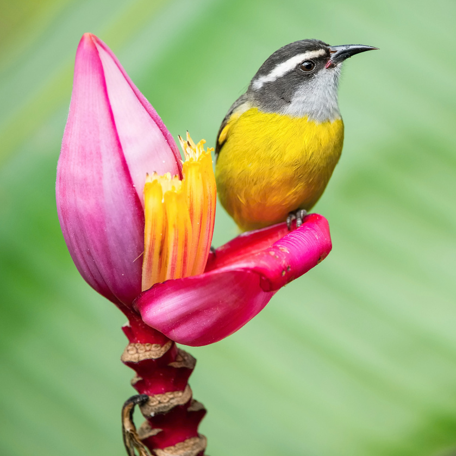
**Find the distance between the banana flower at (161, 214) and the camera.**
21.9 centimetres

